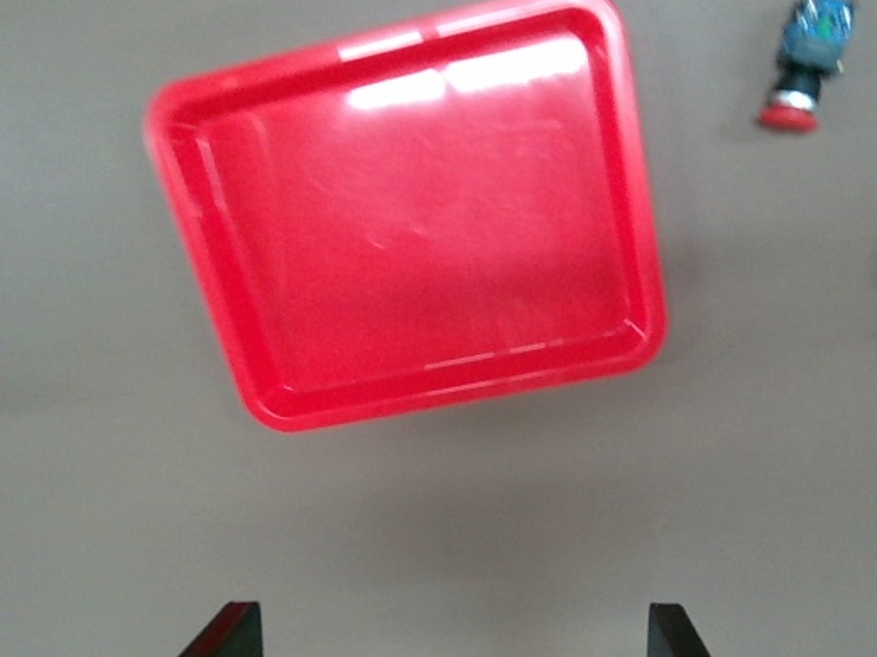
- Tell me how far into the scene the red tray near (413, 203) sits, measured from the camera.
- about 48.3cm
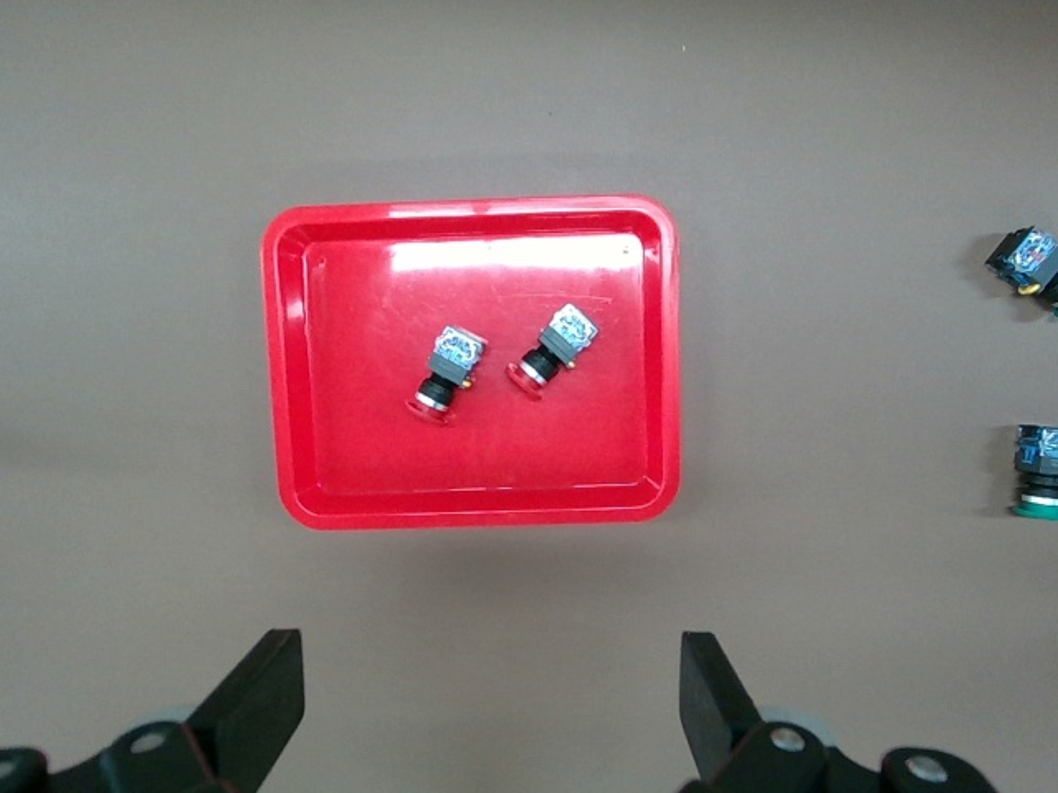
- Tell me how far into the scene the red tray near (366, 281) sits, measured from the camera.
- about 53.8cm
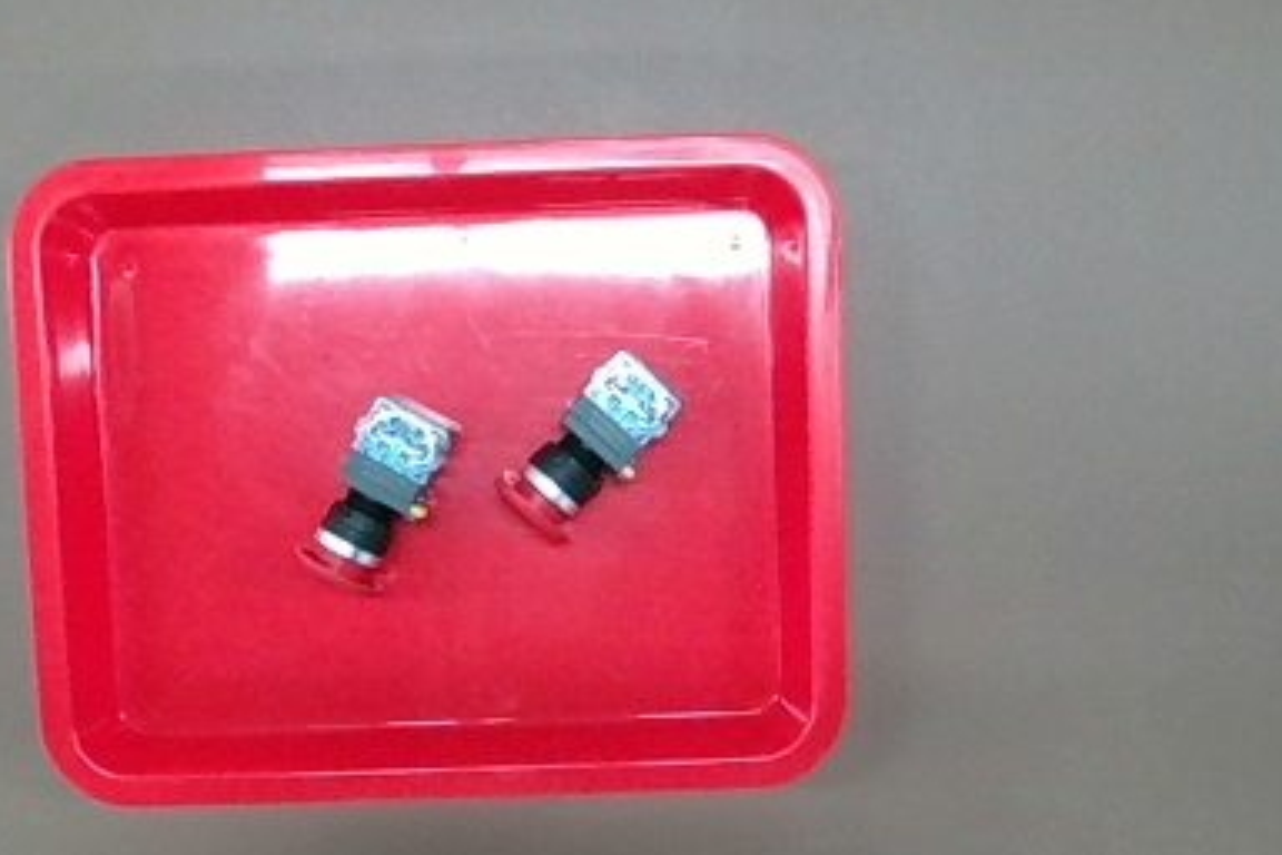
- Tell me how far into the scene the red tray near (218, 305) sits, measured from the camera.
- about 54.4cm
